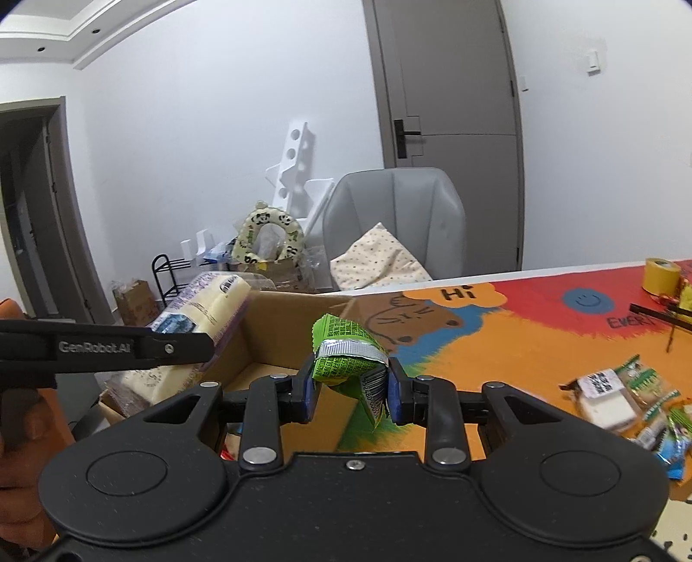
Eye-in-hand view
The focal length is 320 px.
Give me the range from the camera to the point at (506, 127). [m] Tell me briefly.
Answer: The distance from the camera to the point at (506, 127) is 1.66 metres.
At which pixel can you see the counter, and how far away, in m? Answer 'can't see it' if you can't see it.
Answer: (497, 346), 0.37 metres
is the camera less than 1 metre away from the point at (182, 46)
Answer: no
